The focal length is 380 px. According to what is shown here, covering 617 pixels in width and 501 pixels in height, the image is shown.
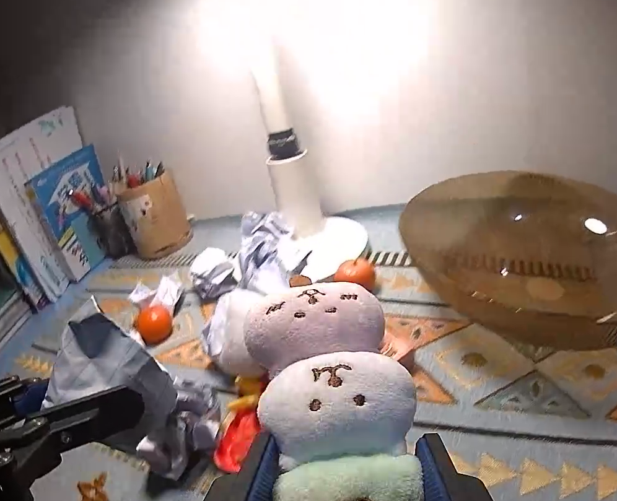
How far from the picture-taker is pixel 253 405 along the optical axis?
0.768ft

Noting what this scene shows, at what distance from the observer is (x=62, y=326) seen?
18.62 inches

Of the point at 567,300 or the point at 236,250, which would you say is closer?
the point at 567,300

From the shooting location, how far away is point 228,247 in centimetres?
53.0

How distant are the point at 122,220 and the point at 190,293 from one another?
0.870 ft

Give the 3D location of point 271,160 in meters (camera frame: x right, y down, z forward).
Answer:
(-0.043, -0.104, 0.430)

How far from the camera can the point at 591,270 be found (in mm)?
308

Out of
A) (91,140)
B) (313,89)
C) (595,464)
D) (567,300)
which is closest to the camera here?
(595,464)

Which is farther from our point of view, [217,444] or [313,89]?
[313,89]

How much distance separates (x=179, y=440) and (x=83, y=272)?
51.8cm

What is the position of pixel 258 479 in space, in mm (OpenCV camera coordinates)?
(-14, 57, 84)

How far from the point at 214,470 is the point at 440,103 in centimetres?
41.8

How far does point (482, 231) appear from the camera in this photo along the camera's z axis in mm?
391

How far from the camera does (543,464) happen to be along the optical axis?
0.171 meters

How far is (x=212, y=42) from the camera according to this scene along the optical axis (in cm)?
45.3

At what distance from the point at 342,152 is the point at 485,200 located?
18.1 centimetres

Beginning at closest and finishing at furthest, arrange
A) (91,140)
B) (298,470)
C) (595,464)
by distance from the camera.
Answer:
(298,470), (595,464), (91,140)

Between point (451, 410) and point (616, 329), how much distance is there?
4.89 inches

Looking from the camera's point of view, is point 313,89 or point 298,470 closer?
point 298,470

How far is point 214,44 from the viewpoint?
45.5 cm

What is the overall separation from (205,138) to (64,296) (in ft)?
1.168

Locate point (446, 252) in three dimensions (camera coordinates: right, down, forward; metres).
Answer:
(0.134, -0.001, 0.359)

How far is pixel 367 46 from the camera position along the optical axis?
0.390 meters
